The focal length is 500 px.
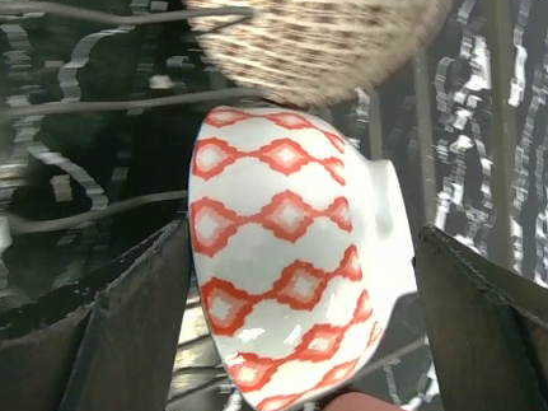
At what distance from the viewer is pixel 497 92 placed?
0.387 metres

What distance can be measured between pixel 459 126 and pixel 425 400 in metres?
0.205

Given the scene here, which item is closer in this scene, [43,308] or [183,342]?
[43,308]

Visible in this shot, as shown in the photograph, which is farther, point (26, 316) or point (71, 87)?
point (71, 87)

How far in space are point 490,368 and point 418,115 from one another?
27.2 cm

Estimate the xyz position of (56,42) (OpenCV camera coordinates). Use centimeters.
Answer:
(-9.1, -6.8, 21.0)

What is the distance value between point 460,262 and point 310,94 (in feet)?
0.358

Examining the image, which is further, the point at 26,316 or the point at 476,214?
the point at 476,214

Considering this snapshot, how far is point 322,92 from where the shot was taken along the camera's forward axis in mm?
194

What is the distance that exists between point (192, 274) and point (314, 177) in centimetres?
4.5

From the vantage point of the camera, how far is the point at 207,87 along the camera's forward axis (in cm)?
24.9

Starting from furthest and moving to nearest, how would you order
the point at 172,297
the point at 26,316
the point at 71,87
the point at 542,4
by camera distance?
the point at 542,4 > the point at 71,87 > the point at 172,297 > the point at 26,316

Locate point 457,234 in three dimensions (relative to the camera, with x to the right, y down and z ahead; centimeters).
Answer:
(13.9, 2.2, 37.3)

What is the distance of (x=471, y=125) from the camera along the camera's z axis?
0.371m

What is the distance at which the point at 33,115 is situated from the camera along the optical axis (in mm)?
208

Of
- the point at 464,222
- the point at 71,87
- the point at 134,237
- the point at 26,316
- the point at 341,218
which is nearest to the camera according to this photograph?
the point at 26,316

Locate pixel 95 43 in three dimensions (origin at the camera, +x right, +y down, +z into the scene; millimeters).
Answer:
(-78, -71, 218)

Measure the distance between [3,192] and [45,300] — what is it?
0.133 m

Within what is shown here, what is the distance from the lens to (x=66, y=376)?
0.075 m

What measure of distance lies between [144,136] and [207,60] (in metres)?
0.050

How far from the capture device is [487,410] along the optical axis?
9.0 cm

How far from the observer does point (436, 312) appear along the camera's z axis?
4.88 inches

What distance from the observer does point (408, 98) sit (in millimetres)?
330
